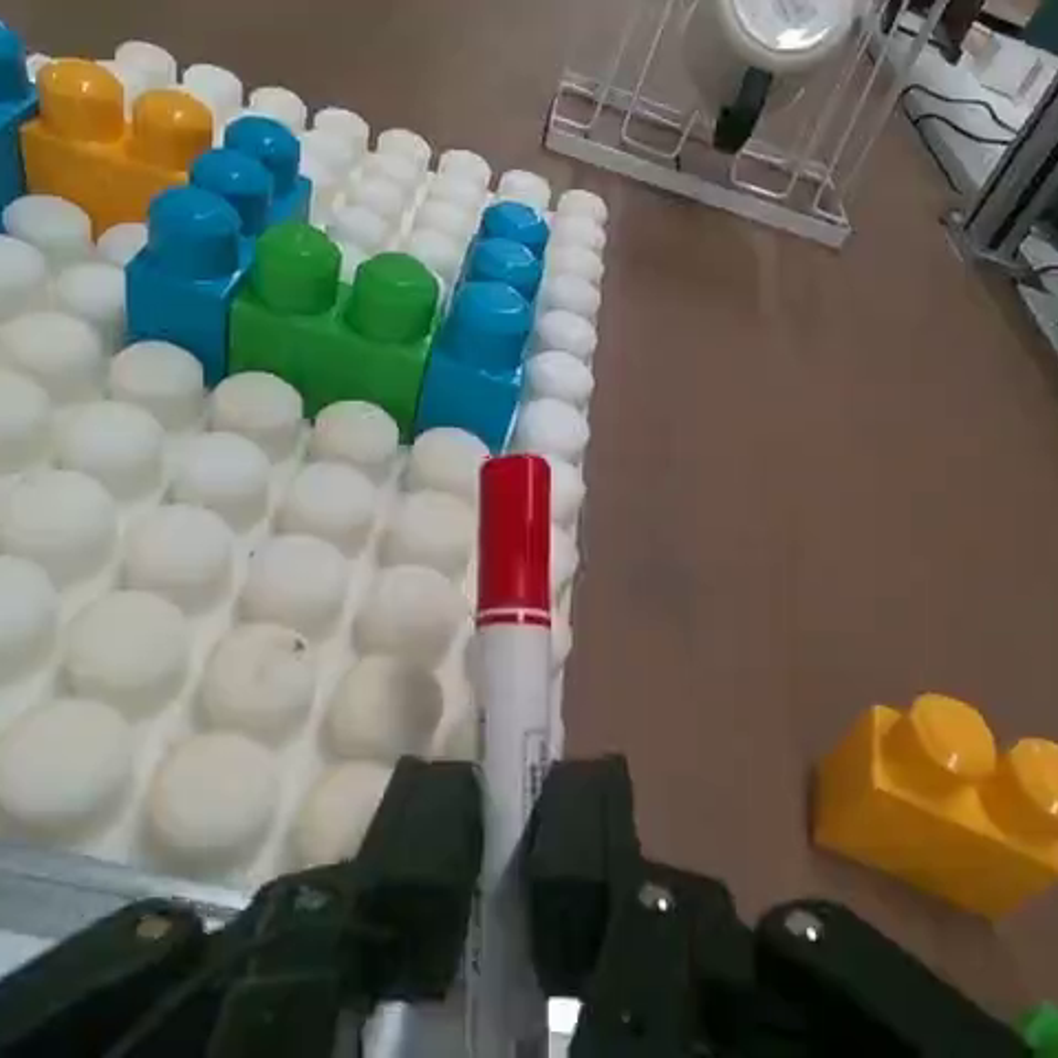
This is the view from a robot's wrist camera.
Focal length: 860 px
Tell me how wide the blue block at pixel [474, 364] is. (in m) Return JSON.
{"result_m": 0.030}

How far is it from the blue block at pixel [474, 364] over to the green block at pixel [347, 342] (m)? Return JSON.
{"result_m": 0.041}

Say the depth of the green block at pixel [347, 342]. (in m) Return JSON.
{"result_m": 0.268}

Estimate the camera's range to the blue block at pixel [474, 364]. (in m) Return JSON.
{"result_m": 0.274}

